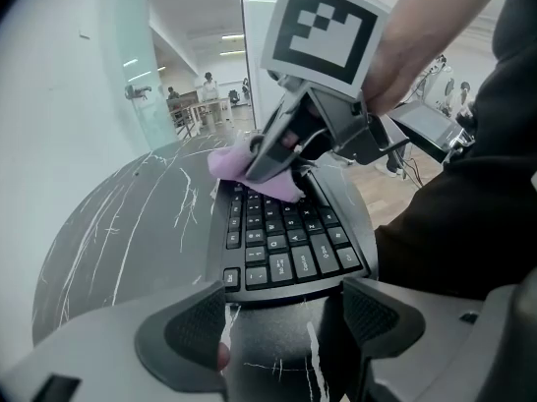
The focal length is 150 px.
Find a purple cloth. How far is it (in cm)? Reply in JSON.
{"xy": [228, 163], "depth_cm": 15.7}
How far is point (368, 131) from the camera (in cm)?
11.3
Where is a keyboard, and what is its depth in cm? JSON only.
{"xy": [281, 251], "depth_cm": 12.4}
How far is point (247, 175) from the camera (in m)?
0.161
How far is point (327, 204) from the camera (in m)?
0.161
